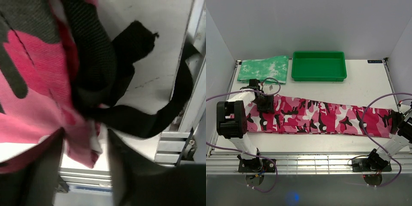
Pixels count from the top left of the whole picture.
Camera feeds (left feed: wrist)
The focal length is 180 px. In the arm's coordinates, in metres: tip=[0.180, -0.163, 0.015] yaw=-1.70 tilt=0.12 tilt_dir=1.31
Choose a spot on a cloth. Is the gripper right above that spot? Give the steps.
Cloth: pixel (81, 144)
Where the gripper would land: (85, 132)
Offset right in the picture ≈ -0.001 m
Offset up in the picture ≈ 0.006 m (as if seen from straight overhead; perspective puts the point's pixel below the landing spot)
Picture right, in the arm's axes = (cos(yaw), sin(yaw)) = (cos(-1.70), sin(-1.70)) = (-0.129, -0.992)
Picture up, in the arm's axes = (-sin(yaw), cos(yaw)) = (0.992, -0.129)
Move = offset right × picture right + offset up × picture up = -0.001 × (-0.129, -0.992) + 0.006 × (0.992, -0.129) = (0.006, 0.000) m
Goal = tip + move = (0.180, -0.163) + (0.006, 0.000) = (0.186, -0.163) m
Distance to move = √(0.006² + 0.000²) = 0.006 m
Lined up (within 0.02 m)? 0.006 < 0.02, so yes
